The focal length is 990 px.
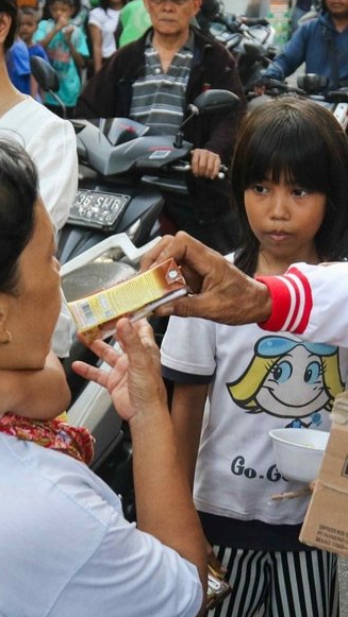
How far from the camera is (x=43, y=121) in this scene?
2.53m

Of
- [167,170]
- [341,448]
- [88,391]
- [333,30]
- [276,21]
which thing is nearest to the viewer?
[341,448]

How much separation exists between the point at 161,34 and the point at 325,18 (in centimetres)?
224

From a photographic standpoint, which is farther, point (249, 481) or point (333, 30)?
point (333, 30)

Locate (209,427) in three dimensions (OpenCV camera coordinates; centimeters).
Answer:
(7, 24, 201)

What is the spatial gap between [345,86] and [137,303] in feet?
17.5

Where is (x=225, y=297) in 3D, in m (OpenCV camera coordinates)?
(0.08, -0.02, 1.63)

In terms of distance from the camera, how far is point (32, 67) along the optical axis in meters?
4.71

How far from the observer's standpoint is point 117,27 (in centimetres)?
1022

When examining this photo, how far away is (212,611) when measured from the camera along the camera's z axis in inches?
79.2

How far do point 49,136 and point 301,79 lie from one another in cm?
410

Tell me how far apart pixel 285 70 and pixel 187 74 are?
240cm

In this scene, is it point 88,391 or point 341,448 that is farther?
point 88,391

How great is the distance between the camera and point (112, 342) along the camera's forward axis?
2649 mm

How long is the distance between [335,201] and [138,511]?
0.95m

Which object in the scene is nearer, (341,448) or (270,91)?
(341,448)

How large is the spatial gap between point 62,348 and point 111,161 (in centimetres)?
167

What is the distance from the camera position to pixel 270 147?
2029 mm

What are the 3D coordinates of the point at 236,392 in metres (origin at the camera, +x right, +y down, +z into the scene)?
(0.12, 0.17, 1.95)

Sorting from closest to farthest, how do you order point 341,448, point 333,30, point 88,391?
point 341,448 < point 88,391 < point 333,30

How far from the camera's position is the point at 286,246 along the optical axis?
2.05 m

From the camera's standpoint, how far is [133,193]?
381 centimetres

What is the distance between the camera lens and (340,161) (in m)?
2.07
